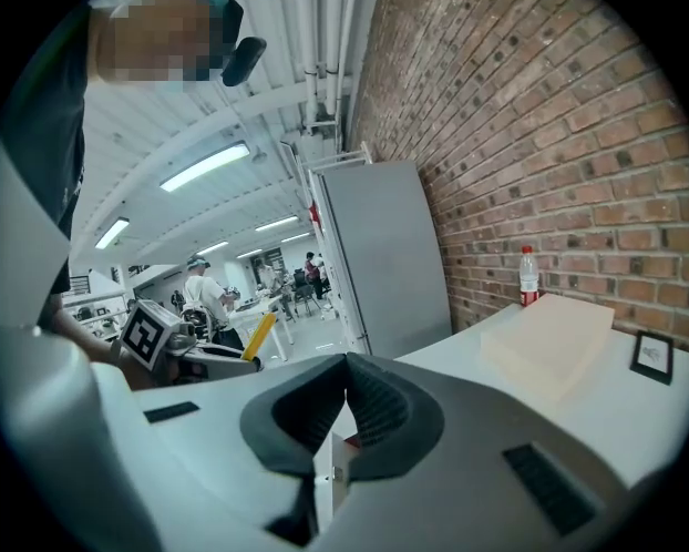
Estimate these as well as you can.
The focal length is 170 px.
The z-distance from the camera to pixel 382,245 is 30.7 in.
The z-distance from the camera to pixel 260,183 is 109.0 in.
The z-distance from the camera to pixel 225,179 is 88.1 in.
The z-distance from the camera to pixel 257,192 is 116.4 in.
The z-distance from the camera to pixel 451,239 is 30.9 in.
The z-distance from the camera to pixel 277,379 is 2.8 in.
The segment joining pixel 382,245 and pixel 257,192 has a length of 129.9 in.
The distance of pixel 431,335 from pixel 225,179 is about 136.4 in.
